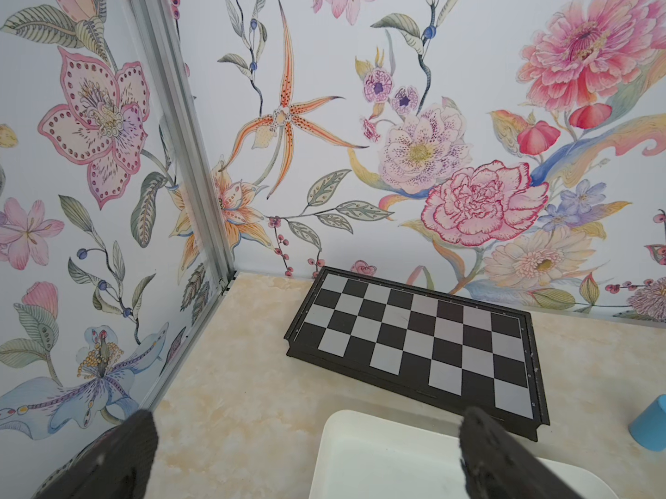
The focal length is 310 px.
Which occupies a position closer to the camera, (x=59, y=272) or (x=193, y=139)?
(x=59, y=272)

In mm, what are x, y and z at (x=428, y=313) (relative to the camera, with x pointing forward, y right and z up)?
(464, 135, -88)

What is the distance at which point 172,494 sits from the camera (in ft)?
1.04

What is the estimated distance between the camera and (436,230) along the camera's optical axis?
504 millimetres

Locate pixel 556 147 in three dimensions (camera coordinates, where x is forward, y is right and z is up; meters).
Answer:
(0.412, 0.276, 0.119)

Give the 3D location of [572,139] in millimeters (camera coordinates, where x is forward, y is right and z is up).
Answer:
(404, 290, 125)

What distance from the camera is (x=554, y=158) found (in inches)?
16.49

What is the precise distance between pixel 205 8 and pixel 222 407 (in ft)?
1.57

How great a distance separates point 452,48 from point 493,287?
351 mm

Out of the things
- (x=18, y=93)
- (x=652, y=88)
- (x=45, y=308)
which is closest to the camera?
(x=18, y=93)

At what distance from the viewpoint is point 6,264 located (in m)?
0.26

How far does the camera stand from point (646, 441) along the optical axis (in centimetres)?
36.2

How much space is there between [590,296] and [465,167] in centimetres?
29.3

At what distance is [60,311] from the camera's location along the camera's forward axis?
1.025ft

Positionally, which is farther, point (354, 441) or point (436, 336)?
point (436, 336)

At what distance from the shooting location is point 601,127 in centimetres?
39.2

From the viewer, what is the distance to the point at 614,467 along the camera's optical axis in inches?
13.70

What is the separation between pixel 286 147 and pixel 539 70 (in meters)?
0.32

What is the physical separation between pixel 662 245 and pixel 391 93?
0.42 m

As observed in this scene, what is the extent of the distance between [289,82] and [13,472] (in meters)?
0.51

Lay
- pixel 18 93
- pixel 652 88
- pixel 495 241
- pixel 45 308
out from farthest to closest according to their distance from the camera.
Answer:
1. pixel 495 241
2. pixel 652 88
3. pixel 45 308
4. pixel 18 93

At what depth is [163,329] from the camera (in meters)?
0.48
